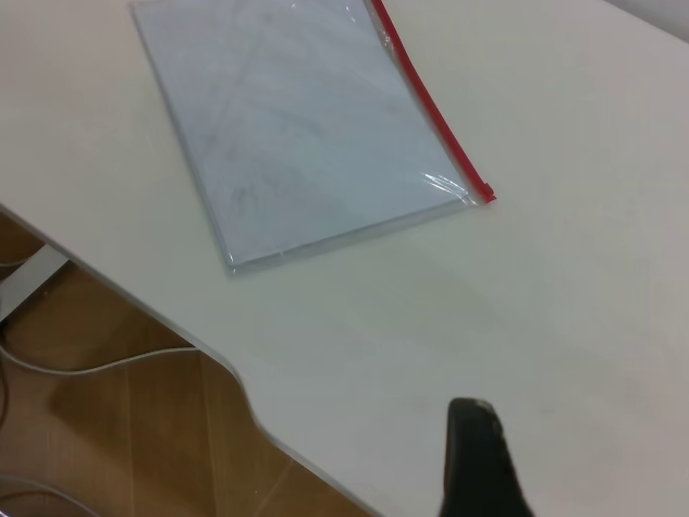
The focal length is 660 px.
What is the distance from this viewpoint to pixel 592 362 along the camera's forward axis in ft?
1.670

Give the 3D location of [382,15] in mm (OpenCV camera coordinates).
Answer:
(38, -243, 667)

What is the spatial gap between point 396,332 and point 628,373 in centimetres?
17.9

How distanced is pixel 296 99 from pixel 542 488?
383 millimetres

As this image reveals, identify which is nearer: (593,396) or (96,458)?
(593,396)

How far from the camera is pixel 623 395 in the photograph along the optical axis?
0.499 m

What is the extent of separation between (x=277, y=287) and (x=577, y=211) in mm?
271

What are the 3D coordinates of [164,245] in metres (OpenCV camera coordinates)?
(-0.141, -0.010, 0.520)

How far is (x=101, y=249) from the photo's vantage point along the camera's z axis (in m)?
0.513

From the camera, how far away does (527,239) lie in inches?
22.01

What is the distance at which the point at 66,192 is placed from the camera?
1.756 ft

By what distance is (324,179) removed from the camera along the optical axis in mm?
567

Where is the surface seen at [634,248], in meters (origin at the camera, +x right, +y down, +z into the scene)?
(0.245, -0.008, 0.566)

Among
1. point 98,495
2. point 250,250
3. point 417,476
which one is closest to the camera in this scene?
point 417,476

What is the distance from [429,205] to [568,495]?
0.248 m

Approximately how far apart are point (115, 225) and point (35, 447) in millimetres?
919

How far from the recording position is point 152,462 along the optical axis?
1262mm

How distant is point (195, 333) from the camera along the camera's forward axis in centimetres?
48.7

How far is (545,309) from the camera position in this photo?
1.733 ft

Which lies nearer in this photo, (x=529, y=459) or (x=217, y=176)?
(x=529, y=459)

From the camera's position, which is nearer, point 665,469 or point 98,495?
point 665,469

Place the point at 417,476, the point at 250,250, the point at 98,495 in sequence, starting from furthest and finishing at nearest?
the point at 98,495, the point at 250,250, the point at 417,476

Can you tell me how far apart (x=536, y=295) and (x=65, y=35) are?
482 millimetres
